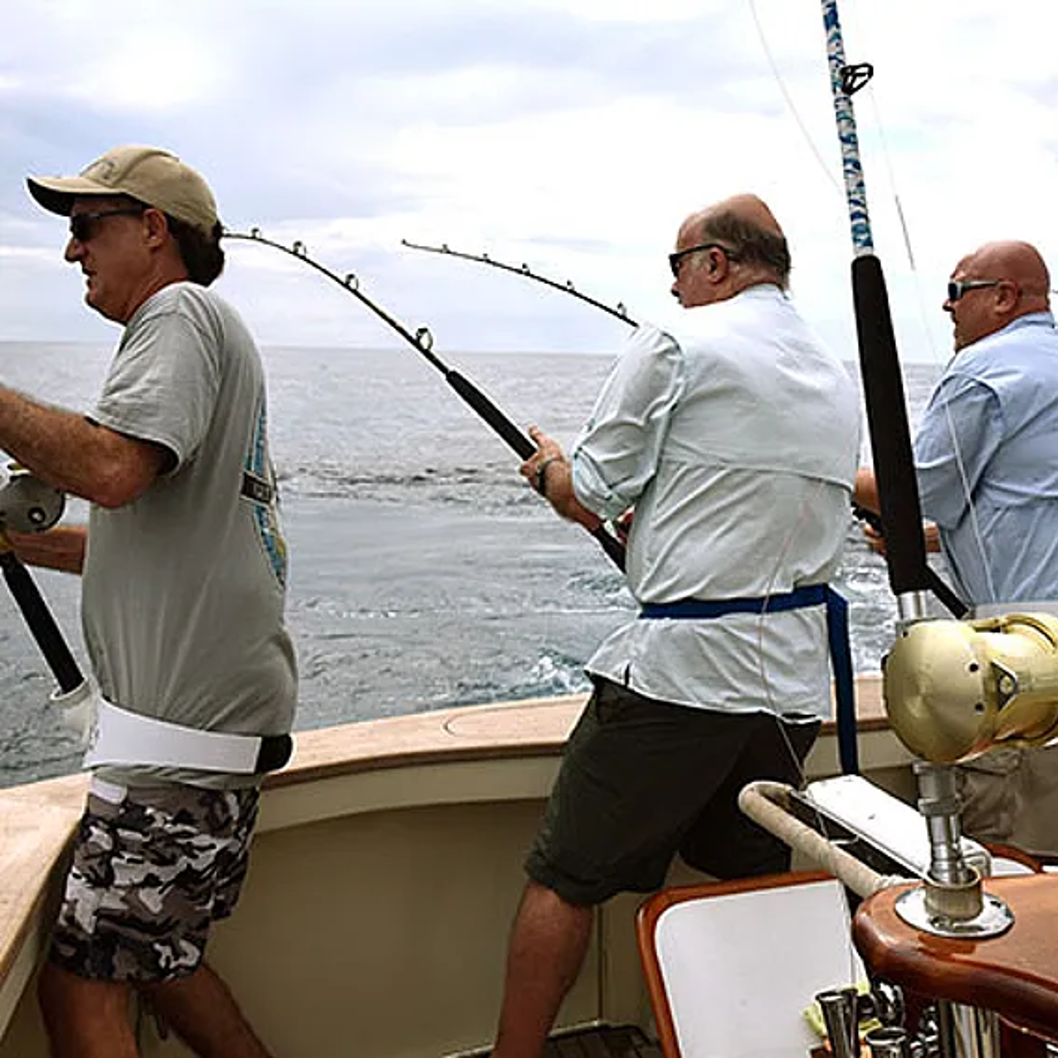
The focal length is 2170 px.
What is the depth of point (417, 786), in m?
4.13
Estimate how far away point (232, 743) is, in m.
3.38
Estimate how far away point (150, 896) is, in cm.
333.7
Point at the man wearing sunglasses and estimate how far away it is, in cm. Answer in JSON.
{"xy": [1036, 540], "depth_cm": 413.6}
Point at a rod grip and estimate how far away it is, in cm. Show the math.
Location: (889, 430)
Endpoints: (863, 254), (911, 590)
Size in the image = √((911 − 863)² + (590 − 254)²) = 339 px
Real size ≈ 34.1 cm
Distance from the camera = focal length × real size / size in the image = 2170 × 34.1 / 339 = 218.3 cm
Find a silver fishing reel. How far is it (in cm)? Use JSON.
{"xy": [993, 680], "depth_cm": 193.6}
